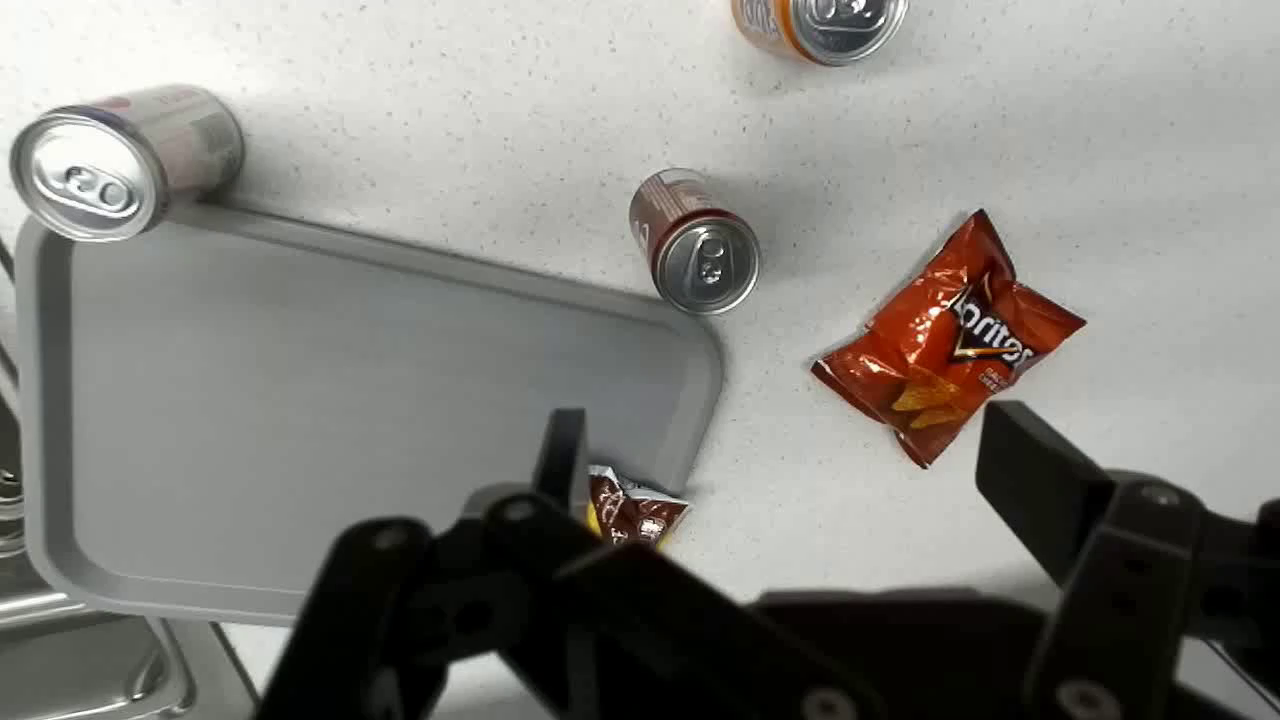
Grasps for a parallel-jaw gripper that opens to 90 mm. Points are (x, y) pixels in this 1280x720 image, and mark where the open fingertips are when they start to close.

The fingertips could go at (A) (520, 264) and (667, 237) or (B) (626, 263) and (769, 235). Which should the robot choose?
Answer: B

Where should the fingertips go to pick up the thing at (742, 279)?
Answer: [[636, 287], [760, 206]]

